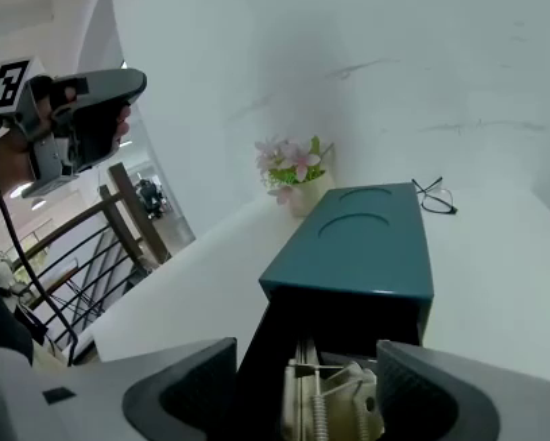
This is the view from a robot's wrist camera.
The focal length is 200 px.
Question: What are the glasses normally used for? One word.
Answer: Seeing

Question: Measure point 430,130 to the teal box located at 360,242, straight line. Measure in cm. Use a full sentence.
Answer: The distance from point 430,130 to the teal box located at 360,242 is 35.6 cm.

Question: Camera-to-teal box located at 360,242 range? Measure in cm. Use a full sentence.
Answer: The camera's distance to the teal box located at 360,242 comes out to 18.6 cm.

Question: Relative to the camera, is point 301,101 nearer than point 138,309? (Y/N)
Answer: N

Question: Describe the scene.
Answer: A teal box with an open, dark front sits on a white surface against a scuffed white wall, with pink flowers and a pair of eyeglasses nearby. Gripper jaws reach in from the bottom of the view, and a hand holds another gripper device at the upper left. A railing is visible in the background on the left.

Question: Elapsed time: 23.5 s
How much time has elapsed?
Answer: 23.5 seconds have elapsed.

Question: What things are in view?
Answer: Teal box, flowers, eyeglasses, railing, grippers

Question: Determine the distance from point 301,101 to point 144,109. Measure in cm. Use a full sentence.
Answer: The real-world distance between point 301,101 and point 144,109 is approximately 84.2 cm.

